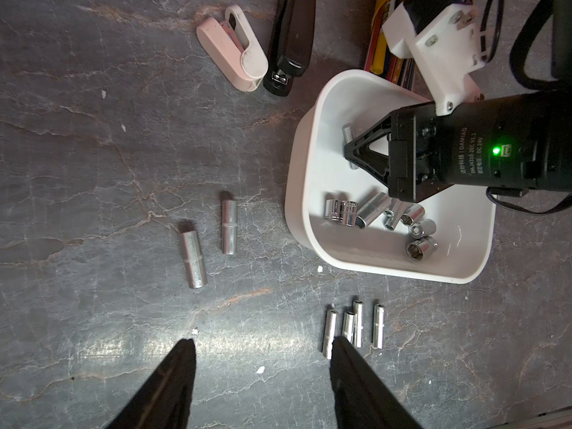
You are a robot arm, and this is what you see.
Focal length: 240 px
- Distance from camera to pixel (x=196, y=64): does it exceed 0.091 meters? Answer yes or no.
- yes
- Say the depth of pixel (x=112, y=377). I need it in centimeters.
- Depth: 19.0 centimeters.
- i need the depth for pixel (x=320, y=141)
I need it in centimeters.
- About 27.5 centimeters from the camera.
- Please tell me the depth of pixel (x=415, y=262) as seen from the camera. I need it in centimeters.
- 32.4 centimeters.
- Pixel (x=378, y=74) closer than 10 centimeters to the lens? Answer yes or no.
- no
